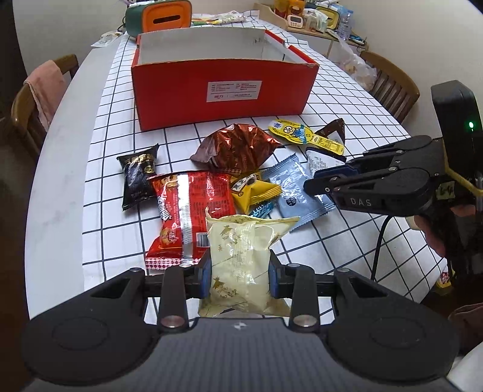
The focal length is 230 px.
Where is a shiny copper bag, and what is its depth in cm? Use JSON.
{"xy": [237, 147], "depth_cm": 24.3}
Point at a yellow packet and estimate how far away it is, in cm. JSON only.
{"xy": [299, 134], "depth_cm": 33.0}
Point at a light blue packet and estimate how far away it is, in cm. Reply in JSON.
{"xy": [287, 173], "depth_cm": 27.0}
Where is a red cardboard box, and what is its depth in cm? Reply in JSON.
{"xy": [200, 74], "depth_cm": 26.1}
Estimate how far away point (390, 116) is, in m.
0.47
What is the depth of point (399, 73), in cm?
81.2
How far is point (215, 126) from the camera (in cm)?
33.7
